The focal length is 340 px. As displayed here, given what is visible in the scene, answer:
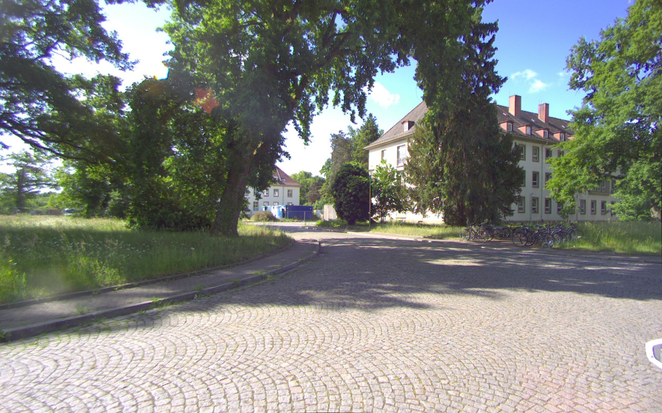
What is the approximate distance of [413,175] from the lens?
1158 inches

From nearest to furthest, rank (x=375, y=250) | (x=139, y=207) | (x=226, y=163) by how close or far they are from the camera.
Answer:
(x=226, y=163)
(x=375, y=250)
(x=139, y=207)

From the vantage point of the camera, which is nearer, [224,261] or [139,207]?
[224,261]

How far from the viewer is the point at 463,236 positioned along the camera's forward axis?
21.4m

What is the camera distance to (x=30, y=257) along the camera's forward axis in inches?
296

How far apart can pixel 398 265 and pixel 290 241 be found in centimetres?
770

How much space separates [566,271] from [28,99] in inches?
942

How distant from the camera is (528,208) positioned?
155ft

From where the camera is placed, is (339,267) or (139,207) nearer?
(339,267)

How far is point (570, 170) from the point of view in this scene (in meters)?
32.7

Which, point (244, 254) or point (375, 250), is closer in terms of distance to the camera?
point (244, 254)

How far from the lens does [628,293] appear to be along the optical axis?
643 centimetres

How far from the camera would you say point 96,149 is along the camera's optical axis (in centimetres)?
2196

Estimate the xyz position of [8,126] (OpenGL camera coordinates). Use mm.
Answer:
(-16700, 4070, -17433)

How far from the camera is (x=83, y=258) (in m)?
6.88

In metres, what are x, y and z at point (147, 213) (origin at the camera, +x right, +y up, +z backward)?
(-11.66, -0.26, -21.24)

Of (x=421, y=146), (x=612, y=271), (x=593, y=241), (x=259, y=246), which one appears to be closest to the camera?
(x=612, y=271)

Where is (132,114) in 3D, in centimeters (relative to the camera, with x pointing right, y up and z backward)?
(-708, 318, -1193)

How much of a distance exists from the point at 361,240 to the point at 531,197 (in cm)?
4129

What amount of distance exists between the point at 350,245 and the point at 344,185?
1880 cm

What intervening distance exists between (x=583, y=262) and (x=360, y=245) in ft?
27.4

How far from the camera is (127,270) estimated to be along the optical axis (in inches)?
288

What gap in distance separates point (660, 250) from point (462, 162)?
47.5 feet
